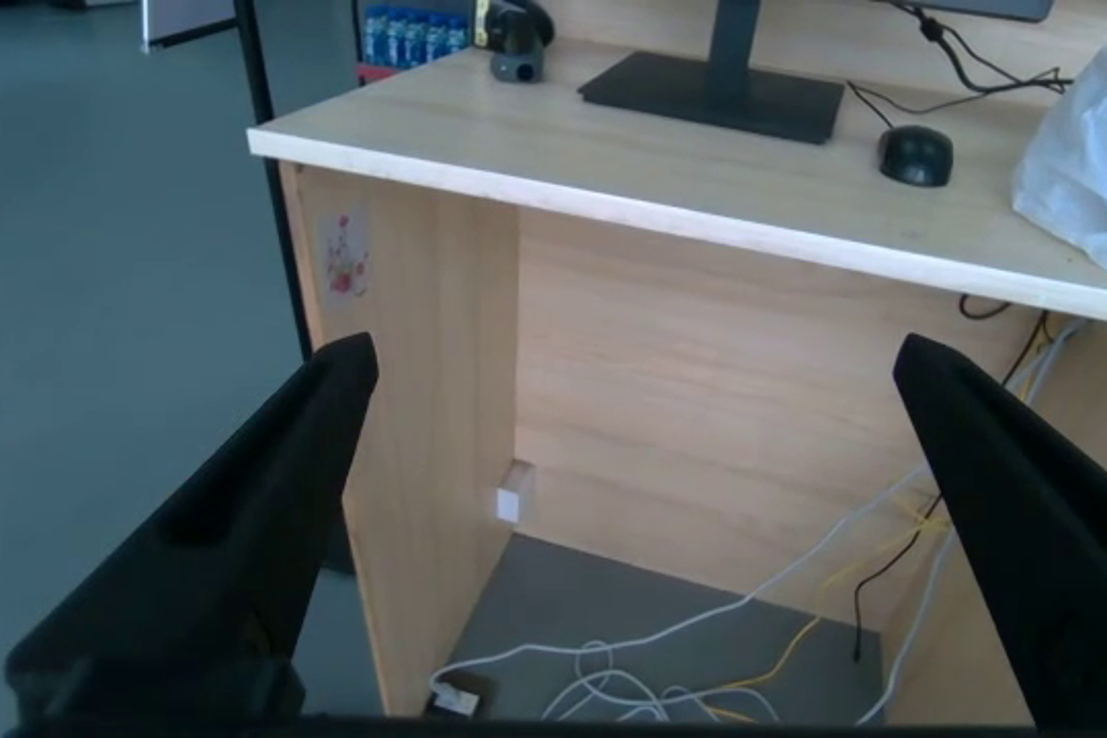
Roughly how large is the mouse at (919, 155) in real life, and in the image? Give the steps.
Actual span ≈ 5.3 cm
Edge pixels: (881, 151), (954, 160)
Apparent span = √((954 − 881)² + (160 − 151)²) = 74 px
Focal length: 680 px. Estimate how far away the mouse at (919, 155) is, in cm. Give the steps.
Distance = focal length × actual span / apparent span = 680 × 5.3 / 74 = 48.7 cm
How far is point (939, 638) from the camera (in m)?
0.995
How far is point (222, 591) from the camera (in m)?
0.074
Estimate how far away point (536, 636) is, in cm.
121.2
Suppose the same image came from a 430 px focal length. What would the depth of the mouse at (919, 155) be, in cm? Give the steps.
Distance = focal length × actual span / apparent span = 430 × 5.3 / 74 = 30.8 cm
